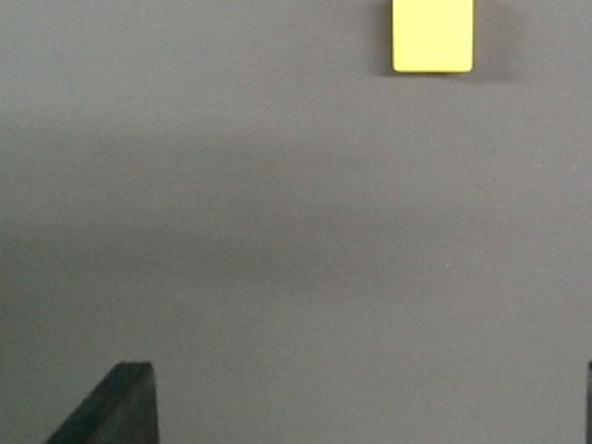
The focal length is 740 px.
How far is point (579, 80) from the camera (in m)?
0.522
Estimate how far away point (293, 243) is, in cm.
56.1
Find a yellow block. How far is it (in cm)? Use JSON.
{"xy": [431, 16], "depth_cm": 46.1}
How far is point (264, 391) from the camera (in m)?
0.593
